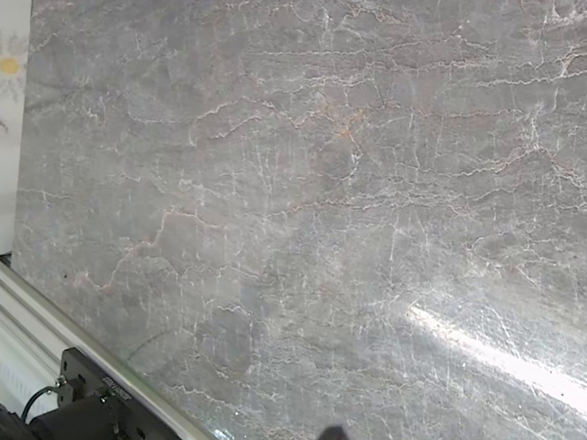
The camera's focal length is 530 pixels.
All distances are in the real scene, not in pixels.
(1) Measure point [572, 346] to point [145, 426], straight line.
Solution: around 451 millimetres
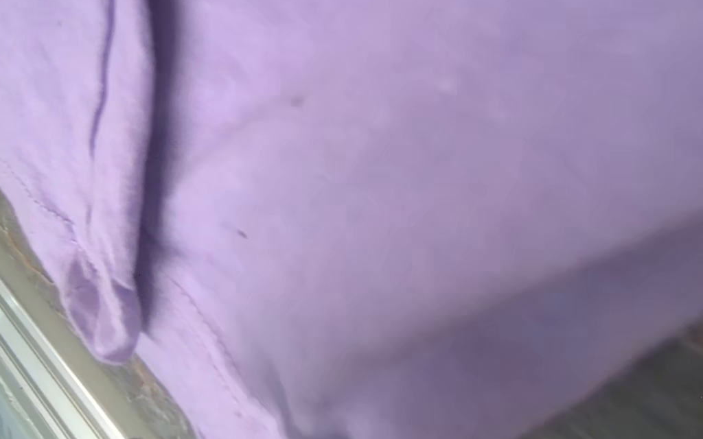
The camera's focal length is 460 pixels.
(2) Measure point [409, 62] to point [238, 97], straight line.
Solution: around 29 millimetres
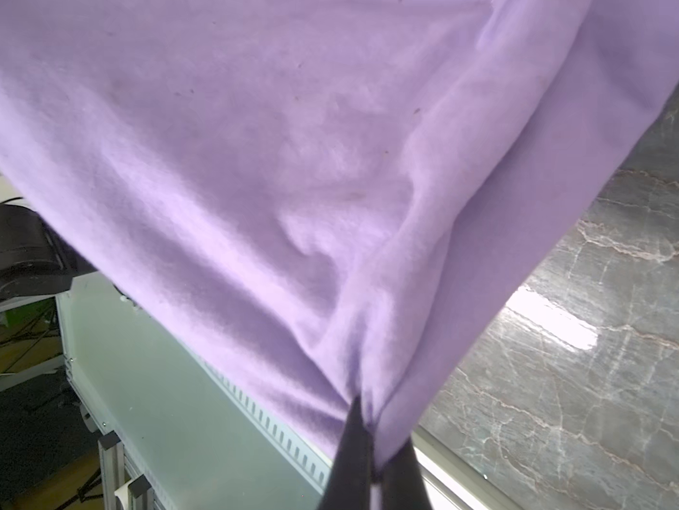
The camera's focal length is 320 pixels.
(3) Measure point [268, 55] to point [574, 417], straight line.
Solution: around 226 millimetres
